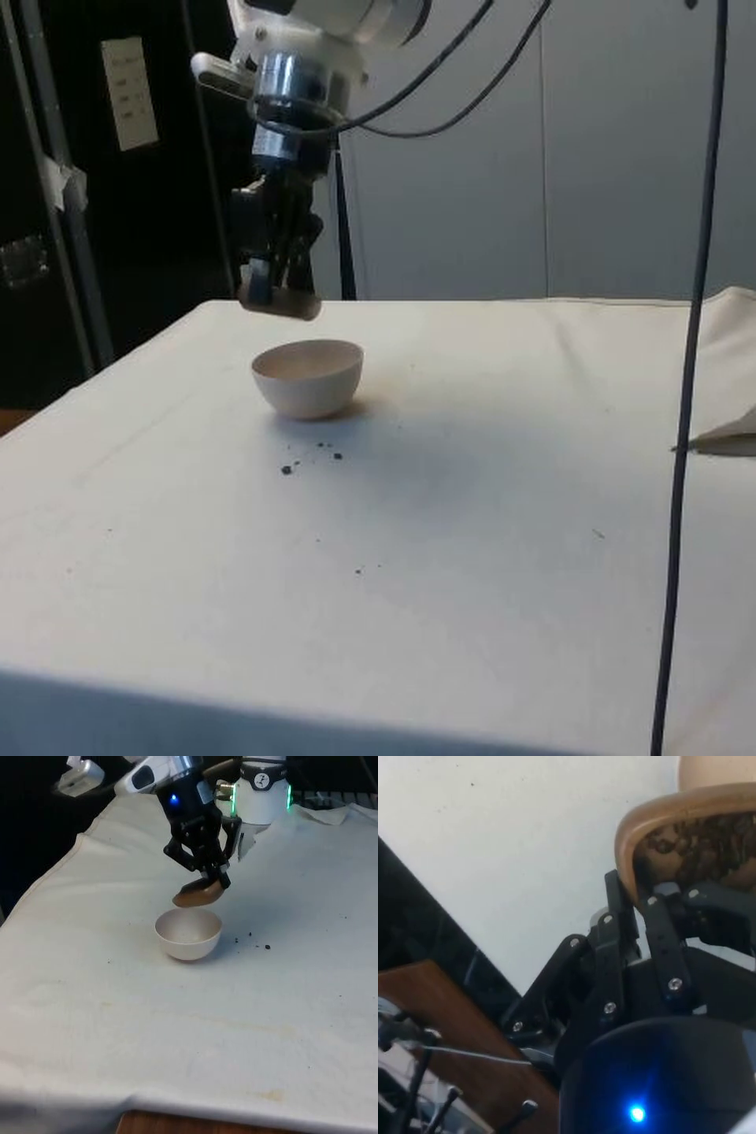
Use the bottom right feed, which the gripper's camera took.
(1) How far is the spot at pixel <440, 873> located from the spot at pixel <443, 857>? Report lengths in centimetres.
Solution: ~2.9 centimetres.
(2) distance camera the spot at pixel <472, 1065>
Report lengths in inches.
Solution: ~40.5 inches.
